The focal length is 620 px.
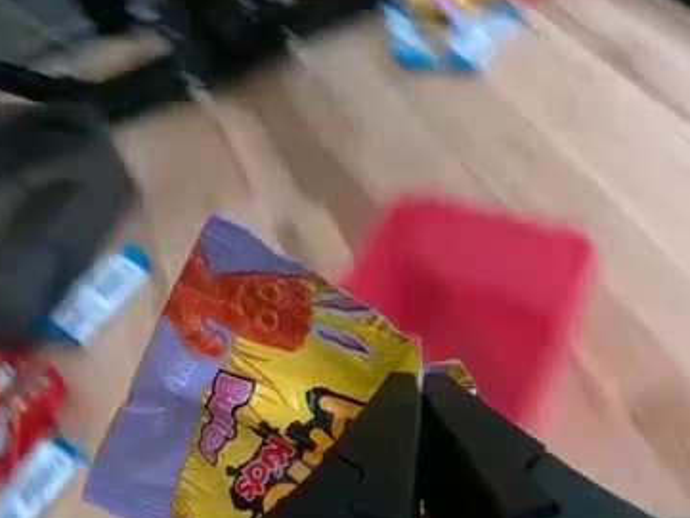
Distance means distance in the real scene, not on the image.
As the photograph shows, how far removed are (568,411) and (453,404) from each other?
0.910 ft

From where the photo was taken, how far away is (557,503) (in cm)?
6.0

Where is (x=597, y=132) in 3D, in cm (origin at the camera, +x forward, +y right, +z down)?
(47.0, 19.3, -9.6)

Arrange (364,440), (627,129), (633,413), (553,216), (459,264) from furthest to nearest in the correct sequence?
(627,129), (553,216), (459,264), (633,413), (364,440)

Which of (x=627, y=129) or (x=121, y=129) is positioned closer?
(x=627, y=129)

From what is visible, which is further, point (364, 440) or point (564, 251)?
point (564, 251)

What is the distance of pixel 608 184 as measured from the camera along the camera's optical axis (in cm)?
43.6

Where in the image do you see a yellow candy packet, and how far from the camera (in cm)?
(243, 408), 12.6 cm

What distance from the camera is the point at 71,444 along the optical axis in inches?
15.63

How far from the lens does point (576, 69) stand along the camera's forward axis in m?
0.524

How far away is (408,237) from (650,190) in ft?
0.586

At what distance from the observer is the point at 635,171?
1.435 ft

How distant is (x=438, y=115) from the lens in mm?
527

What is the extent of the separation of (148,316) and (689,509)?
0.362 m

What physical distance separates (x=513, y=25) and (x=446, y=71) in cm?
8.5

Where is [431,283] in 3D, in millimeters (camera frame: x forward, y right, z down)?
(408, 57, 17)

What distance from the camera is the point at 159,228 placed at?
1.691 feet

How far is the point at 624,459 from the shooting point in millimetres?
312
